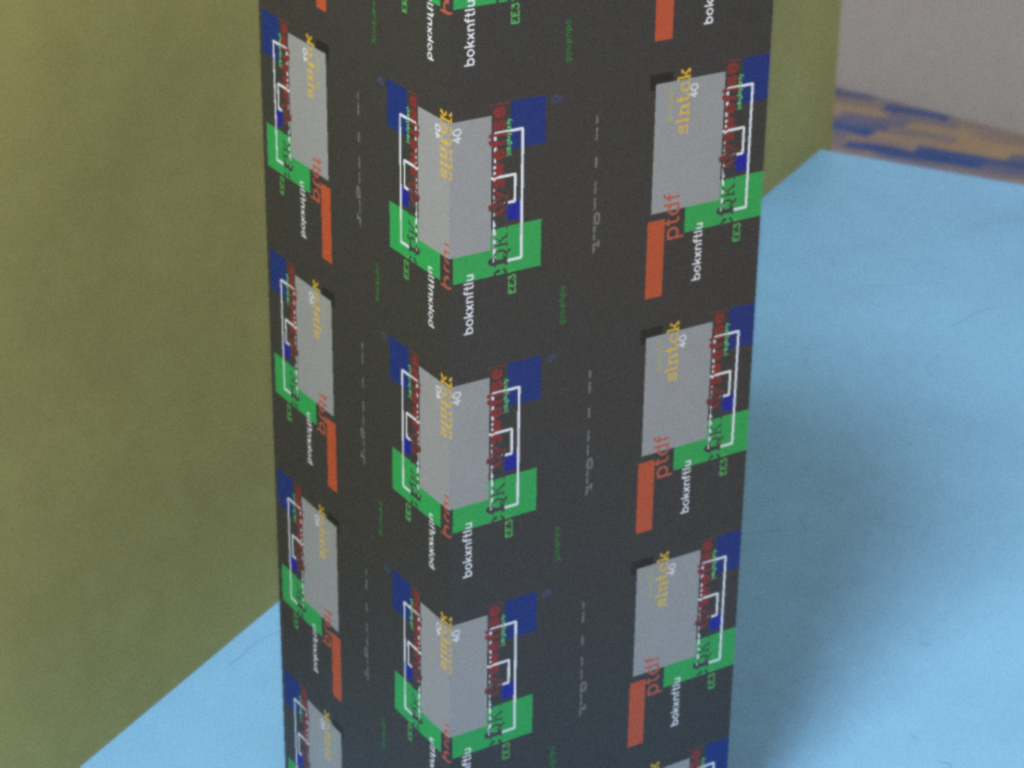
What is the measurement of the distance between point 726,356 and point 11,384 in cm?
14.9

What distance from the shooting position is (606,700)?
18.94 inches

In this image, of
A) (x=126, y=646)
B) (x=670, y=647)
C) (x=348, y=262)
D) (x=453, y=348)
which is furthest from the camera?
(x=126, y=646)

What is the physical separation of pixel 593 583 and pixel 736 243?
73mm

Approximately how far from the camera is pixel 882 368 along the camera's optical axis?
0.750 metres

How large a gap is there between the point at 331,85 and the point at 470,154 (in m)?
0.044

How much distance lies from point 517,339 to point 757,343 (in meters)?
0.342

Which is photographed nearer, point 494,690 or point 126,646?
point 494,690

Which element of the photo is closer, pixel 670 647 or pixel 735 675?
pixel 670 647

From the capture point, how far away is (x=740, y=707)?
1.882 feet

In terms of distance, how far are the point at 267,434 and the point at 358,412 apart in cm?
13.2

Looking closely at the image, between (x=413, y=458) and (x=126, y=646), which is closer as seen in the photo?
(x=413, y=458)

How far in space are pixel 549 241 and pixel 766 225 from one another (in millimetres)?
441

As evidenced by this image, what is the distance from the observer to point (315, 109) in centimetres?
45.2

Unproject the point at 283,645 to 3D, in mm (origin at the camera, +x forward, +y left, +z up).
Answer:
(525, 50, -58)

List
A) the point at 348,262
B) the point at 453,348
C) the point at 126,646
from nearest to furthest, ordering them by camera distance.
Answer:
1. the point at 453,348
2. the point at 348,262
3. the point at 126,646

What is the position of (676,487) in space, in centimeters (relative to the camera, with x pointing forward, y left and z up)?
(46.9, -3.2, -2.0)

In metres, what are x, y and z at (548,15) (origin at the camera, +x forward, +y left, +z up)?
(0.411, -0.006, 0.064)

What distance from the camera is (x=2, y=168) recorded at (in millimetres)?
476

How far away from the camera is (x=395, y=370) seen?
44.7 centimetres

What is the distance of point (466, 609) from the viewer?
452mm

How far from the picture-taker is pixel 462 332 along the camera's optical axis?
42.6 cm

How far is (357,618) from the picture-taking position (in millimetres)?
487
